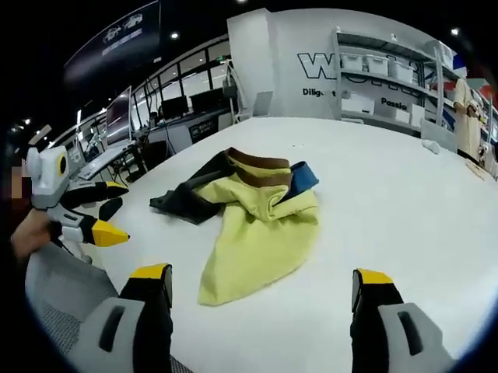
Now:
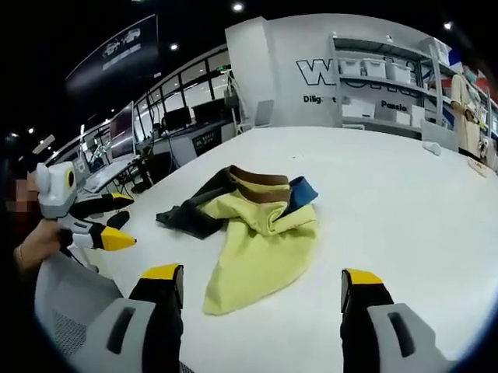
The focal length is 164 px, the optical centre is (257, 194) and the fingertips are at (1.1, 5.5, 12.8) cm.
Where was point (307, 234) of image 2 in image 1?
[308, 221]
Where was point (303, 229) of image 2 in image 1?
[304, 215]
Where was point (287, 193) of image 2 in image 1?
[288, 177]
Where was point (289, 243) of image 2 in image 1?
[290, 229]
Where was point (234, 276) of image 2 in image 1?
[231, 263]
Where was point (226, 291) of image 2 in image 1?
[223, 279]
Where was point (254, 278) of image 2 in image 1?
[252, 266]
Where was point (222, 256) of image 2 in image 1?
[218, 242]
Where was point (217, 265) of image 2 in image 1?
[213, 251]
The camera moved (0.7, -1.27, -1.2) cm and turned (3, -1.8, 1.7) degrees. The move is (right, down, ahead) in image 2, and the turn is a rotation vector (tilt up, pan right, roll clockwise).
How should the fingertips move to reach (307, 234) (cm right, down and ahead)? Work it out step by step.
Match in image 1: (308, 221)
Lens distortion: small
Corrected for the turn = (308, 221) rotated by (-3, 1.8, -1.7) degrees = (315, 229)
Shift in x = 315 - 307 = 8 px, too small to triangulate
Depth by eye: about 23.6 cm
Right of the camera: about 7.5 cm
Down from the camera: about 6.2 cm
From the fingertips = (right, down, depth) - fingertips = (7.5, 6.2, 23.6) - (1.1, 5.5, 12.8) = (6.4, 0.7, 10.8) cm
Is that point where the fingertips would close? no
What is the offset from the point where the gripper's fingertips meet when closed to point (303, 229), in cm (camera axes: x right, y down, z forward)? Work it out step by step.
Match in image 1: (304, 215)
Lens distortion: small
Corrected for the turn = (304, 215) rotated by (-3, 1.8, -1.7) degrees = (311, 223)
Shift in x = 311 - 303 = 8 px, too small to triangulate
Depth by eye: about 24.3 cm
Right of the camera: about 7.0 cm
Down from the camera: about 5.5 cm
From the fingertips = (right, down, depth) - fingertips = (7.0, 5.5, 24.3) - (1.1, 5.5, 12.8) = (5.9, 0.0, 11.5) cm
Is that point where the fingertips would close? no
